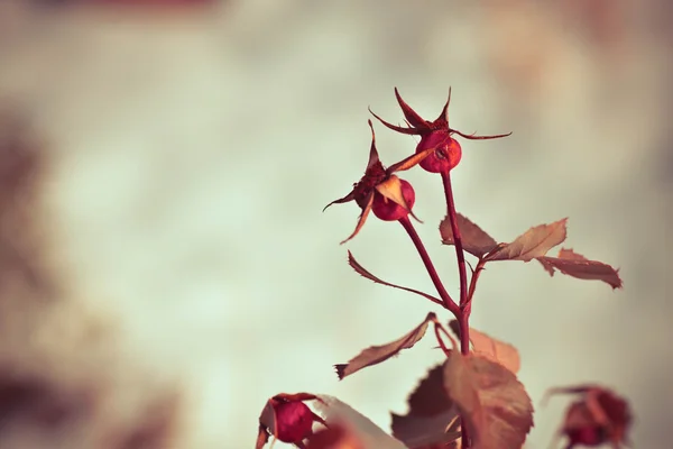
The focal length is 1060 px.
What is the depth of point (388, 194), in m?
0.260
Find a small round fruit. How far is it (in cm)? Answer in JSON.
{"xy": [392, 205], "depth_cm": 26.3}
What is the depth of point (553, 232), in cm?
28.4
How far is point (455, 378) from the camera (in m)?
0.247
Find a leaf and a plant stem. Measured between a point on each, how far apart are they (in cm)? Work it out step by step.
Leaf: pixel (384, 350), depth ≈ 26.9 cm
Plant stem: pixel (455, 238), depth ≈ 27.8 cm
Offset in the image plane ≈ 3.4 cm
Depth offset = 27.8 - 26.9 = 0.9 cm
Total distance = √(offset in the image plane² + depth offset²) = √(3.4² + 0.9²) = 3.5 cm
